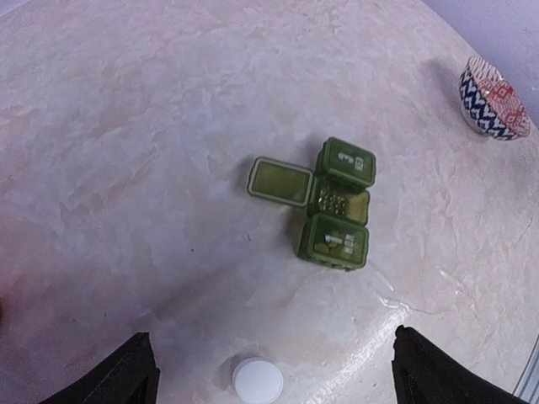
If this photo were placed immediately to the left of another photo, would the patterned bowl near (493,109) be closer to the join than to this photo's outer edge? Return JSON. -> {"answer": "yes"}
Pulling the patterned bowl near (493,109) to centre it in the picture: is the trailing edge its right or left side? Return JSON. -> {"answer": "right"}
